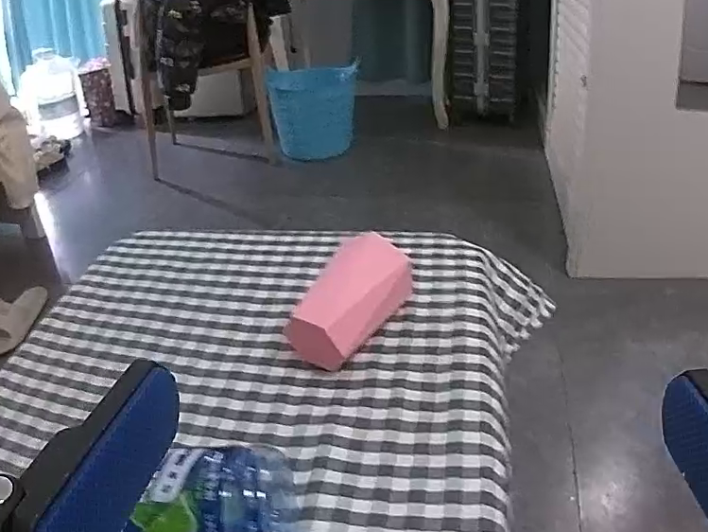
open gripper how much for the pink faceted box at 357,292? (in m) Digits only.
0.056

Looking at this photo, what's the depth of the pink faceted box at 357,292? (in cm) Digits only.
40.7

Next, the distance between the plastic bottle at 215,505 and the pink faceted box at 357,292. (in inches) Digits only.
7.9

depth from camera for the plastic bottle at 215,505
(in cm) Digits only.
22.7

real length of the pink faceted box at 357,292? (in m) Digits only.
0.108

